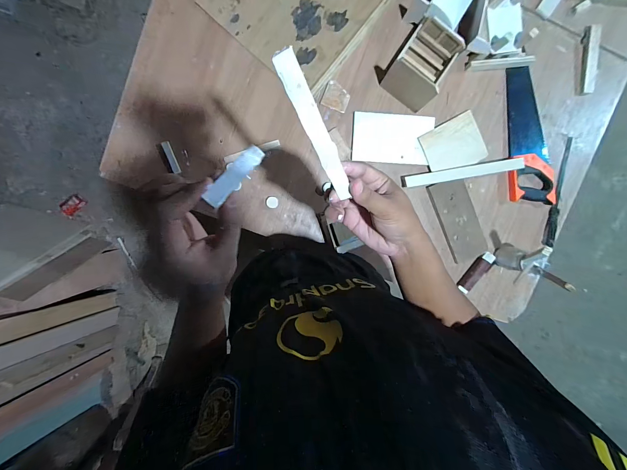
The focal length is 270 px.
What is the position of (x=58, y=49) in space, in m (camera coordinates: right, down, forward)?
(-1.181, -0.858, 1.243)

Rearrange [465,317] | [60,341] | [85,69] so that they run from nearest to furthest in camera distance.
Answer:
1. [465,317]
2. [60,341]
3. [85,69]

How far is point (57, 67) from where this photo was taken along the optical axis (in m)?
1.220

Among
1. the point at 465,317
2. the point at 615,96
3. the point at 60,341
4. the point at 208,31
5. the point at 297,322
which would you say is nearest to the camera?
the point at 297,322

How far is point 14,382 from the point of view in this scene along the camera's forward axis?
3.038 ft

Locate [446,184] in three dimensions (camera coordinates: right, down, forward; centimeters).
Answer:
(35.2, -13.4, 70.9)

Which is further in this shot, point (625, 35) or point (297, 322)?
point (625, 35)

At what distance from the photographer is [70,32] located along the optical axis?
1.245m

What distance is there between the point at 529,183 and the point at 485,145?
0.161m

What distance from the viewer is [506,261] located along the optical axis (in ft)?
2.322

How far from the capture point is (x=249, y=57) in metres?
0.659

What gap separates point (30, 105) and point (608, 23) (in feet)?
7.036

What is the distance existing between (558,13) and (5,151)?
84.62 inches

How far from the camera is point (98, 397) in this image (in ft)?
4.271

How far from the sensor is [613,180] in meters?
1.553

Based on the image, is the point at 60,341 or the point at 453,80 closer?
the point at 453,80

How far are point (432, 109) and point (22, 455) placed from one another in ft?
6.313

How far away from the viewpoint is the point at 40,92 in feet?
4.054

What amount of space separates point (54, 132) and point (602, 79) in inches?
81.70

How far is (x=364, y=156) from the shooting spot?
2.297 ft

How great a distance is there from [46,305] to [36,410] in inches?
17.30

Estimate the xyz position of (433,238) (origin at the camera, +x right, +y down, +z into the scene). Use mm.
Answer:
(334, 9, 745)

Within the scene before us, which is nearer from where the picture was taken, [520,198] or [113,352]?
[520,198]
